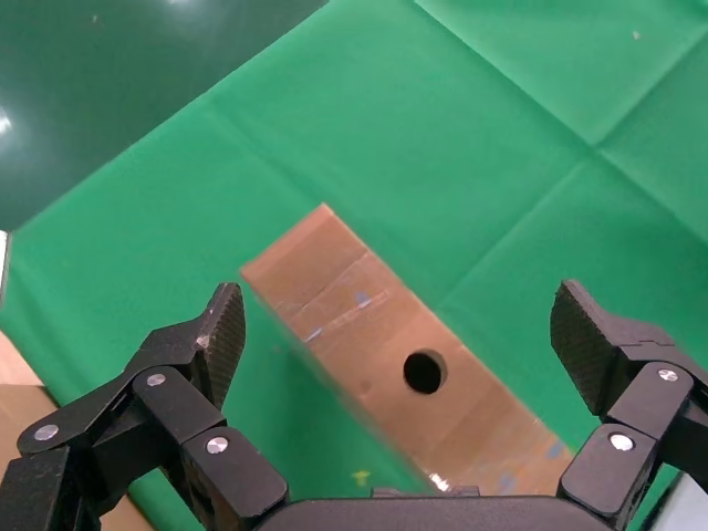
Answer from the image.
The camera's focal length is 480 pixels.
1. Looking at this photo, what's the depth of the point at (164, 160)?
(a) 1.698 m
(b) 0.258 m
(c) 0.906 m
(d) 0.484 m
d
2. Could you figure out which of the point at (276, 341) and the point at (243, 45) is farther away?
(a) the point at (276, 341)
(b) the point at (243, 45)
b
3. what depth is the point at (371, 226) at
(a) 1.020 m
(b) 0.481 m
b
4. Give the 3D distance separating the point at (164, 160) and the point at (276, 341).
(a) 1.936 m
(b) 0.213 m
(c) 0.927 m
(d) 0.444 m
b
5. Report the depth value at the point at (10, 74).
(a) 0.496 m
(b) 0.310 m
a
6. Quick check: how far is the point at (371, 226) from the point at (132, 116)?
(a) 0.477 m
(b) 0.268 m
b
